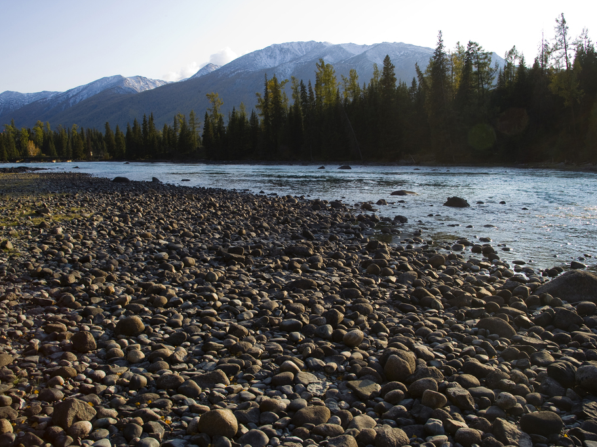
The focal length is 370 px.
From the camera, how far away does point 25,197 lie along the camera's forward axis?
15.9 metres

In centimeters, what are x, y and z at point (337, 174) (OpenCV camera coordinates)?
(411, -527, 3975)

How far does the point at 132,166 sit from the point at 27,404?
70.9 meters

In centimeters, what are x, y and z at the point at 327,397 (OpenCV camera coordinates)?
(26, 154, 326)

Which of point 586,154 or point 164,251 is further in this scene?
point 586,154

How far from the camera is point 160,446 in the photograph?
99.2 inches

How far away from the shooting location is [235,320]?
15.6 feet

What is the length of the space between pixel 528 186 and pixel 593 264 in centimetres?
1840

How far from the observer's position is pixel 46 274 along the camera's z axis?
5.94m

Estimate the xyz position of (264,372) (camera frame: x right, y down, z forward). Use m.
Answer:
(-0.34, 1.46, 3.60)

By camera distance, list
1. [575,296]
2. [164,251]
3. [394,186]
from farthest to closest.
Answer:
[394,186], [164,251], [575,296]

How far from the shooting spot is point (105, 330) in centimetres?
423

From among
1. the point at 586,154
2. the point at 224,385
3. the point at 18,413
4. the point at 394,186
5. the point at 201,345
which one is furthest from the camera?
the point at 586,154

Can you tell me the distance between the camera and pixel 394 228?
1207 cm

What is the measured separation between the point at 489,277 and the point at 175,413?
6027 mm

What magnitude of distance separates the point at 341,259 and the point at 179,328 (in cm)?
438

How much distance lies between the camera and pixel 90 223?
1040 centimetres

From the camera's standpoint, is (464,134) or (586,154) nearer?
(586,154)

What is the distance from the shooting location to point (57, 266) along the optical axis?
653 centimetres

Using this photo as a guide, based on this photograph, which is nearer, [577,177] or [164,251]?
[164,251]

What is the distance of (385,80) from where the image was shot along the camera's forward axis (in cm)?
6378

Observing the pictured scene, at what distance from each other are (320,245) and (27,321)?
6.41 m

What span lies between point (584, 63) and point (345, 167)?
110 ft
